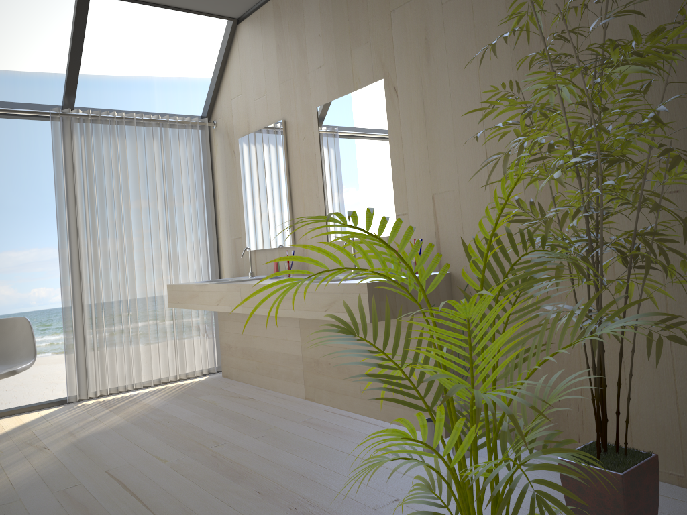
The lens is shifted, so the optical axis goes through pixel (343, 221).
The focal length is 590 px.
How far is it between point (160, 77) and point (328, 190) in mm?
12205

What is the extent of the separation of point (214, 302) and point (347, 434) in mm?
1340

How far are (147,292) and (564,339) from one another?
10.4 feet

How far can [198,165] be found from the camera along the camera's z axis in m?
4.84

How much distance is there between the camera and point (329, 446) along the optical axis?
2.82 meters

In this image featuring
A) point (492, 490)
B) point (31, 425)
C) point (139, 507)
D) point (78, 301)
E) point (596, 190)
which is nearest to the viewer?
point (492, 490)

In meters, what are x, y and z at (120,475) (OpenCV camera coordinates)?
(-1.00, 1.14, 2.67)

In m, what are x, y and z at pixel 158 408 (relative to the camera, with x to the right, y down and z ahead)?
(-1.20, 1.21, 3.85)

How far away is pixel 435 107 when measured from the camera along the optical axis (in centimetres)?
296

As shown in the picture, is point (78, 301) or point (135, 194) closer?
point (78, 301)

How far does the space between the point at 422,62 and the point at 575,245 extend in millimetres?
1540

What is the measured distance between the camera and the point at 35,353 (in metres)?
3.72

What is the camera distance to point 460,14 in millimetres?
2806

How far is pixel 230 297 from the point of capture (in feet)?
12.0

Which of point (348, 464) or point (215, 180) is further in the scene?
point (215, 180)

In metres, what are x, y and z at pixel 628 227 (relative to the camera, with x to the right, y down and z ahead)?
(1.06, 0.02, 2.20)

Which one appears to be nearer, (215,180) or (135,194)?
(135,194)

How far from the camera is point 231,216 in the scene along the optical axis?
15.7 feet

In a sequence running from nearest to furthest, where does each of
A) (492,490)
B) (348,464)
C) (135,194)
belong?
(492,490), (348,464), (135,194)

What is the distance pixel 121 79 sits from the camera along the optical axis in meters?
14.3

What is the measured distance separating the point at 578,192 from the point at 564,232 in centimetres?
60

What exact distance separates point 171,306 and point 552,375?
9.61ft

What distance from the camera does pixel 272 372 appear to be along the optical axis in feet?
13.4
